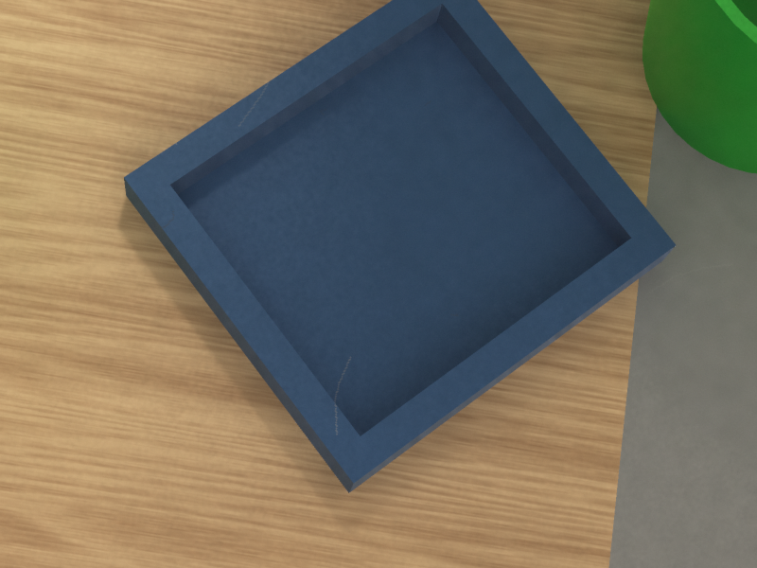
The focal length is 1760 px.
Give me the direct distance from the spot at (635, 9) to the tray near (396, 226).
9.0 cm
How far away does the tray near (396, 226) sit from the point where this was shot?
43.8 cm
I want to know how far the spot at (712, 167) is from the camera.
45.4 cm
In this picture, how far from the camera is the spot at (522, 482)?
42.6 cm
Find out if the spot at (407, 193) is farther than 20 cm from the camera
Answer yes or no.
yes
